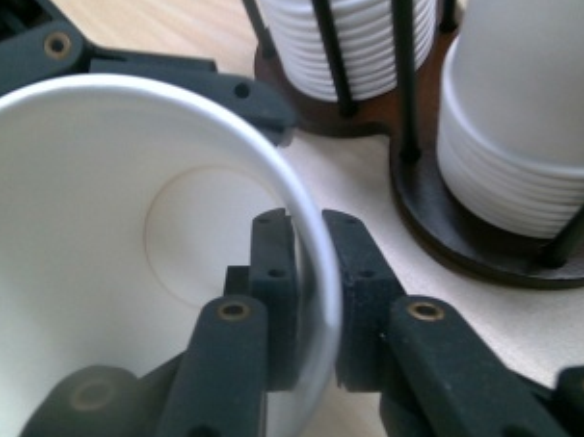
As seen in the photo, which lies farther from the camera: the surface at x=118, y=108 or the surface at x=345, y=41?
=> The surface at x=345, y=41 is deeper.
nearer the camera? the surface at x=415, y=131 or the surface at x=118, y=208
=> The surface at x=118, y=208 is nearer the lens.
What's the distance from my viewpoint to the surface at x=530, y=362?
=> About 0.146 m from the camera.
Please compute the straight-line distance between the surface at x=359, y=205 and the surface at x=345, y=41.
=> Around 0.068 m, point to point.
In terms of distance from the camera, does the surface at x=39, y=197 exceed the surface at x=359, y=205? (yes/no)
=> no
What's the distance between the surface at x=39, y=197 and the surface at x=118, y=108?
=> Roughly 0.029 m in a straight line.
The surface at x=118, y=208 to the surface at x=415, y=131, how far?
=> 0.114 m
